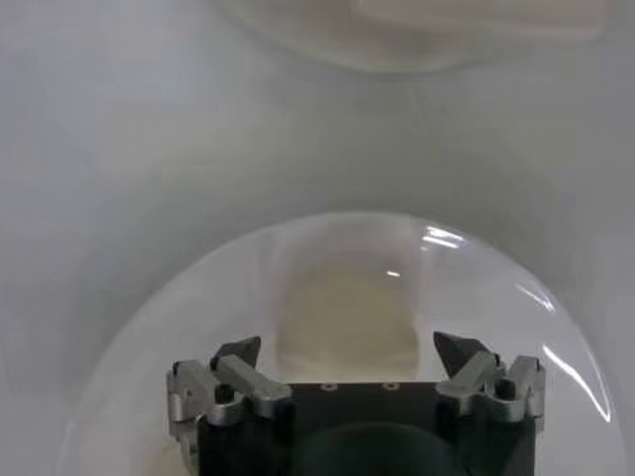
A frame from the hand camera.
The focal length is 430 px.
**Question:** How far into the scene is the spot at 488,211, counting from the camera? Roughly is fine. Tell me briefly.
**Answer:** Approximately 26 centimetres.

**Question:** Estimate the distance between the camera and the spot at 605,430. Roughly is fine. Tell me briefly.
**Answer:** About 24 centimetres.

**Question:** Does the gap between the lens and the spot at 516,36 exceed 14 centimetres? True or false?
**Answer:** true

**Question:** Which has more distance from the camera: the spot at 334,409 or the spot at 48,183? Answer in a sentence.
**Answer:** I'd go with the spot at 48,183.

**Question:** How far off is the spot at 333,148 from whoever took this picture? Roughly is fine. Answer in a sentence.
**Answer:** That's 25 centimetres.

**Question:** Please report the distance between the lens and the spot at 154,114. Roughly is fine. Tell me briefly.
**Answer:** Close to 25 centimetres.

